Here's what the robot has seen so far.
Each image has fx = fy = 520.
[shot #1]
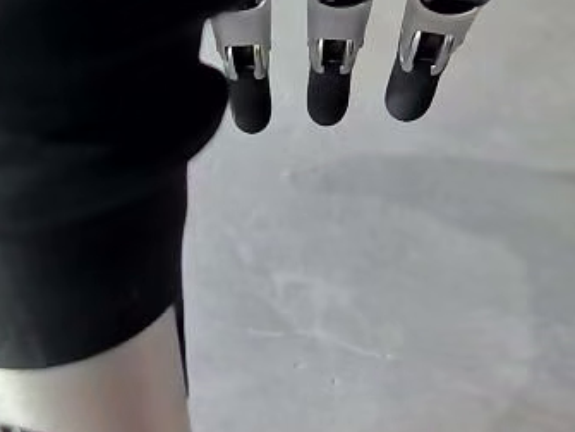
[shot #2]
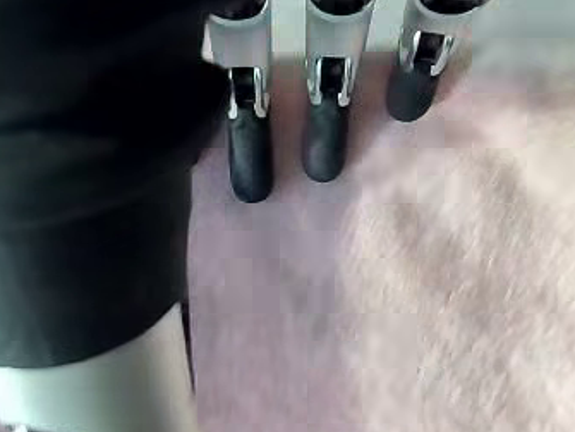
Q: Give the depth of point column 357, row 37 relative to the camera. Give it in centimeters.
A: about 13.8 cm
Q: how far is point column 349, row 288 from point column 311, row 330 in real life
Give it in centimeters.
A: about 2.1 cm
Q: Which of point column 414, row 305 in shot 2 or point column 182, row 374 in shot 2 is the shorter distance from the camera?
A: point column 182, row 374 in shot 2
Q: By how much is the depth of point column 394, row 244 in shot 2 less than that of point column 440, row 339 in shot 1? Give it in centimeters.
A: 4.3 cm
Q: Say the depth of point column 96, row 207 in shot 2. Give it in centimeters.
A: about 6.2 cm
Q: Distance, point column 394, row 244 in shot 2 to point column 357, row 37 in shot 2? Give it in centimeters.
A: about 8.8 cm
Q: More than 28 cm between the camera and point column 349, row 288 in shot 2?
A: no
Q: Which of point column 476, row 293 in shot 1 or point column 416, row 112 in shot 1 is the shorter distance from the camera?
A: point column 416, row 112 in shot 1
